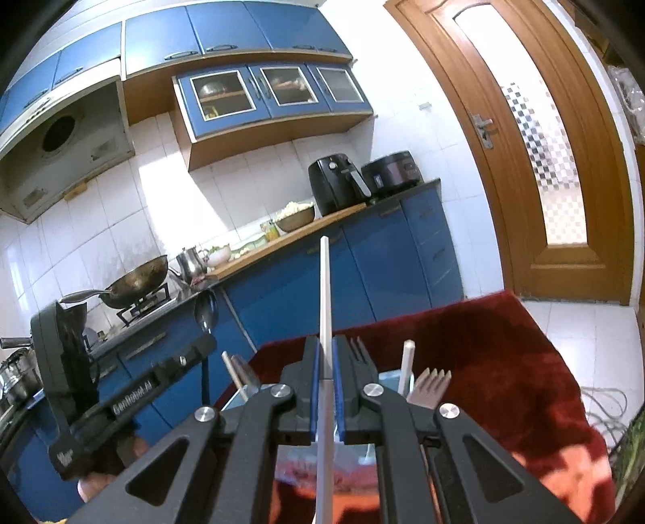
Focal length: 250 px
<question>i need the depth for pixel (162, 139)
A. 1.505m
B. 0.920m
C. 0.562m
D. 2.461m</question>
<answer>B</answer>
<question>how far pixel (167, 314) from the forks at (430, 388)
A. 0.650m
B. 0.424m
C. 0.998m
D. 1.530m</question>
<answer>A</answer>
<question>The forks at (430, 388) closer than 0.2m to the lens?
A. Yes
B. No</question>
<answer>A</answer>
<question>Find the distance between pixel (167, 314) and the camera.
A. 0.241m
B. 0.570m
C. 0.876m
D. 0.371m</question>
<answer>B</answer>
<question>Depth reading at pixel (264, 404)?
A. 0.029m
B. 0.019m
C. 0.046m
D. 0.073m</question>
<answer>D</answer>
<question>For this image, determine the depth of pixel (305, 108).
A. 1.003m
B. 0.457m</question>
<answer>A</answer>
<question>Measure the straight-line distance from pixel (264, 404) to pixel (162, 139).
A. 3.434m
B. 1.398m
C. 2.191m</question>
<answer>B</answer>
